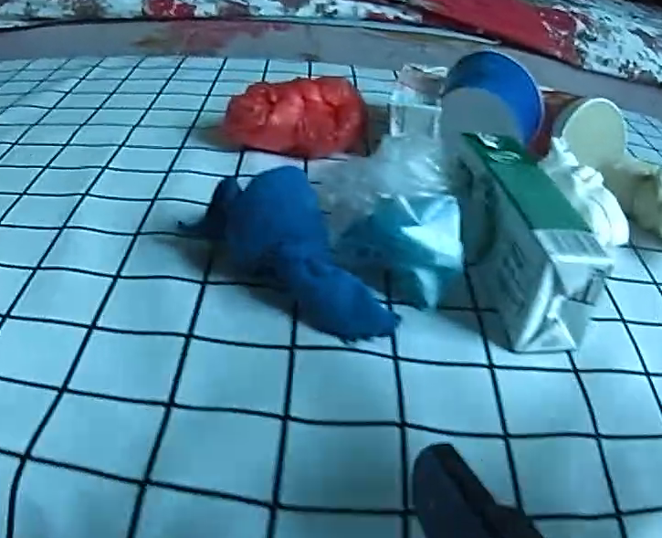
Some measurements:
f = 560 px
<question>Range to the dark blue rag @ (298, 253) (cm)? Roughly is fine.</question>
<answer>24 cm</answer>
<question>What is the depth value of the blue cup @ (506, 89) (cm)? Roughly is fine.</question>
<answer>36 cm</answer>
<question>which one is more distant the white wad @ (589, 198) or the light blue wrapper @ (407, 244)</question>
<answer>the white wad</answer>
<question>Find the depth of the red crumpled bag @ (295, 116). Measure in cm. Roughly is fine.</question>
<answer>37 cm</answer>
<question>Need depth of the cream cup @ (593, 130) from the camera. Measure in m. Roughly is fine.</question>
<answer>0.38 m</answer>
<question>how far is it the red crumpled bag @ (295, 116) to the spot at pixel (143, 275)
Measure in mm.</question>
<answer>164 mm</answer>
